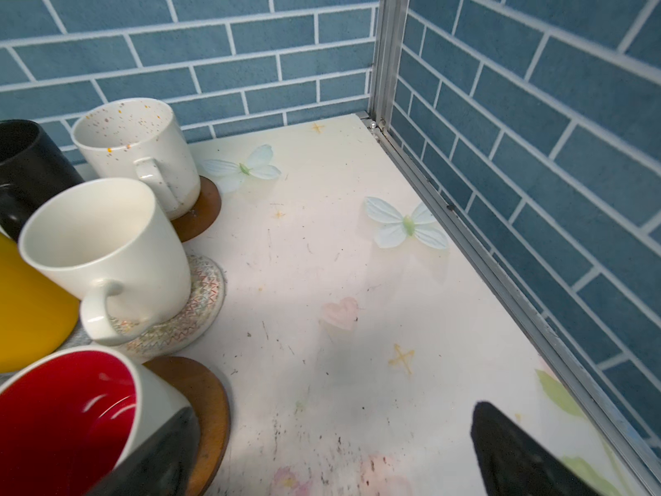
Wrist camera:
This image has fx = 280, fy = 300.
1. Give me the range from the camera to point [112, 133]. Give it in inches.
12.0in
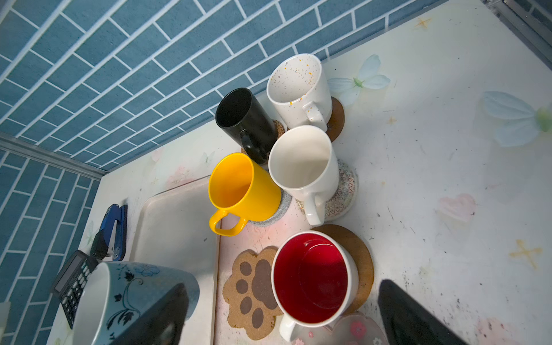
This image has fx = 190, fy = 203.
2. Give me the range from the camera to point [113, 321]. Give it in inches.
6.8in
